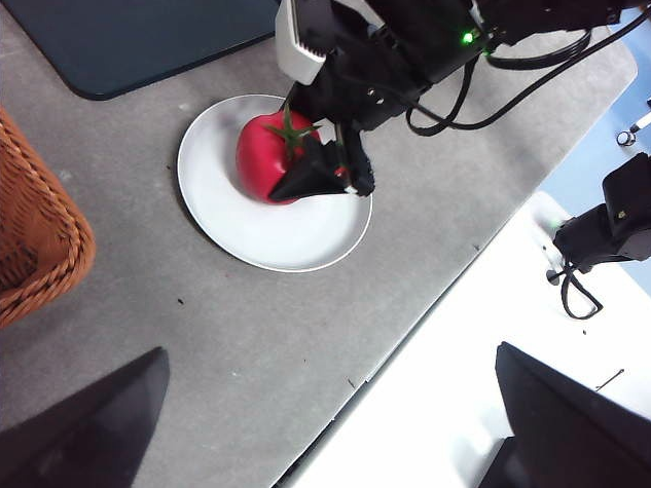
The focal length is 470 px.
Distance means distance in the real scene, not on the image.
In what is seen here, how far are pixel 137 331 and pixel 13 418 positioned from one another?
0.301 ft

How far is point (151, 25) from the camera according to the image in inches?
18.26

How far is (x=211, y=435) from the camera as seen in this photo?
0.349m

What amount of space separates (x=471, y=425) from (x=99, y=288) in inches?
13.50

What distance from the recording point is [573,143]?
0.668 metres

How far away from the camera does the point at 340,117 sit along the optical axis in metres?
0.359

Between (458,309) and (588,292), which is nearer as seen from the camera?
(458,309)

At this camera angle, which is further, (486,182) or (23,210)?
(486,182)

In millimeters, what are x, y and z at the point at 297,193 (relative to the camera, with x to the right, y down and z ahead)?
(-24, -43, 396)

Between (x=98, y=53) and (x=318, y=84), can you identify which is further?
(x=98, y=53)

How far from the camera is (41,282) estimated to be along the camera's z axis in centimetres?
28.8

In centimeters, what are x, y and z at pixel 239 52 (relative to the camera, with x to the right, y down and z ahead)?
(-9.1, -20.3, 49.9)

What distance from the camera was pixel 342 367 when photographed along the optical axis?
40.7 centimetres

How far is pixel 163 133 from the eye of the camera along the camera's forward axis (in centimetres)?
42.9

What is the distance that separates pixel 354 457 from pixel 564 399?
0.327 m

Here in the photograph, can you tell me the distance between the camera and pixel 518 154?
0.612 m

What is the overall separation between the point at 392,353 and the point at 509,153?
0.329m

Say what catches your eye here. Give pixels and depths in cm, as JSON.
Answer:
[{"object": "tomato", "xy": [262, 154], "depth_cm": 39.1}, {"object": "plate", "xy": [295, 239], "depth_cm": 43.5}]
